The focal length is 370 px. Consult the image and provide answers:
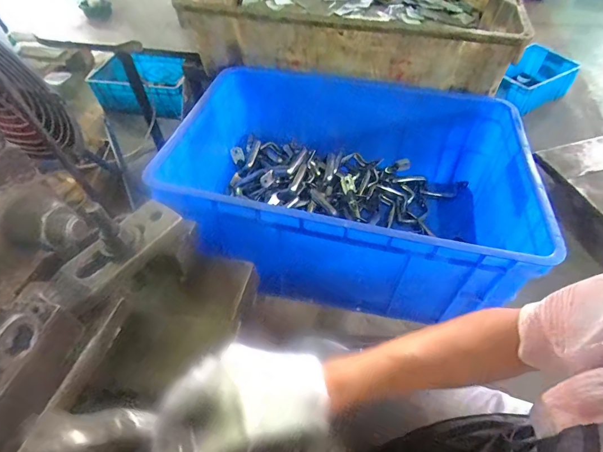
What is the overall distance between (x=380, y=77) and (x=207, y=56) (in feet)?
1.053

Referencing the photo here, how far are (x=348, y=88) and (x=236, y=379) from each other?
1.925 ft

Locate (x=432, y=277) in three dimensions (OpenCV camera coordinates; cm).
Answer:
(17.4, 6.8, 46.7)

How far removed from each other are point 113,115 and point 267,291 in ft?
5.945

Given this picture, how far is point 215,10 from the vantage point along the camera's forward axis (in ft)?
2.077

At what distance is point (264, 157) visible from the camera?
73.6 centimetres

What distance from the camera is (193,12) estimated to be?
0.642m

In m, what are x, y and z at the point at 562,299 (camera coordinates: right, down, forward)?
(0.194, 0.055, 0.252)

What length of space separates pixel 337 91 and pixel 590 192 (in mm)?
1220

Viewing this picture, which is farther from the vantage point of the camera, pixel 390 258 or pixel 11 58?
pixel 11 58

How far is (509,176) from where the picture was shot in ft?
1.862

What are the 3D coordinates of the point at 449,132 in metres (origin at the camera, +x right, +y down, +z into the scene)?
(0.287, -0.181, 0.680)

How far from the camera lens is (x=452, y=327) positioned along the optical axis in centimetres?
29.6

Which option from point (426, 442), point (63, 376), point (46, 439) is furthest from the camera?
point (426, 442)

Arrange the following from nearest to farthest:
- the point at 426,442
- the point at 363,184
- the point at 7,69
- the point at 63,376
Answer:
the point at 63,376 < the point at 426,442 < the point at 363,184 < the point at 7,69

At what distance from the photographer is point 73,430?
25.8cm

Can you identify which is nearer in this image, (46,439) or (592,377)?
(592,377)

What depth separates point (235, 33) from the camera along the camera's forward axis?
65.7 centimetres

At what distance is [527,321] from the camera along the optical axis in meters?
0.271

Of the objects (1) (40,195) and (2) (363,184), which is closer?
(1) (40,195)

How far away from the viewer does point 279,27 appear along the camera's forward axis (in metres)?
0.627

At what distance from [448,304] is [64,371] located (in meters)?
0.443

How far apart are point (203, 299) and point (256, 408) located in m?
0.203
